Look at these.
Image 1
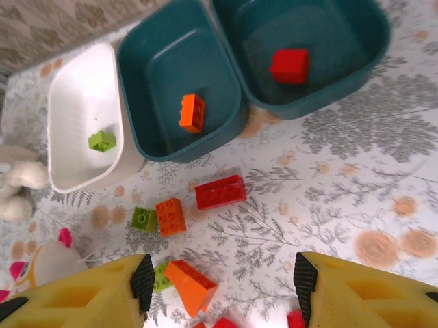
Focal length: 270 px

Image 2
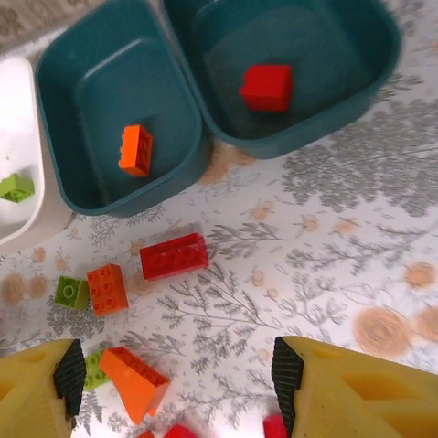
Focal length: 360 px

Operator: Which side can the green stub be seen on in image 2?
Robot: left
